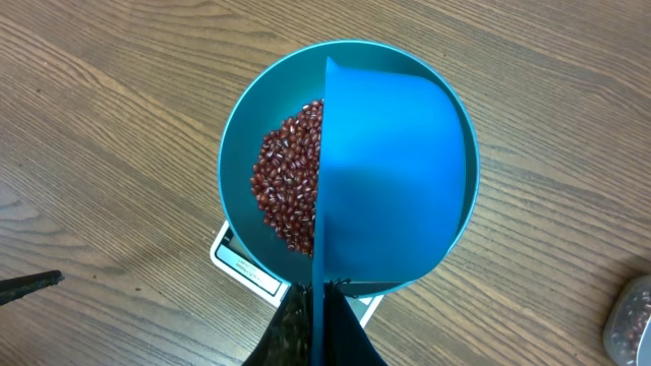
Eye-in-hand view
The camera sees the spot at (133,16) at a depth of 35.7cm.
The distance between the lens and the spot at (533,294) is 28.2cm.
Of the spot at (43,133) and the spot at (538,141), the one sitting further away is the spot at (43,133).
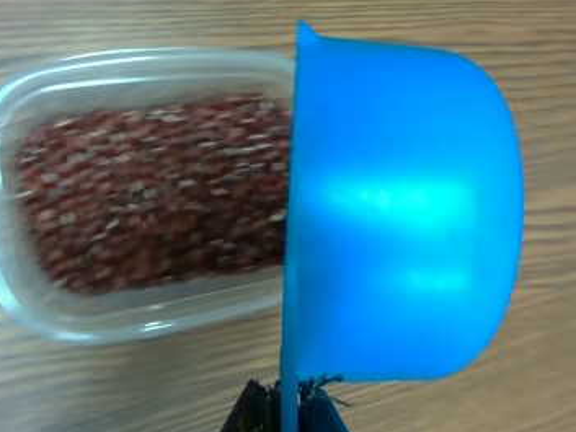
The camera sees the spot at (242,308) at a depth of 24.9cm.
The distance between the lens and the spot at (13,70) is 27.0cm.
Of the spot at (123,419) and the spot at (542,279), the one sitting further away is the spot at (542,279).
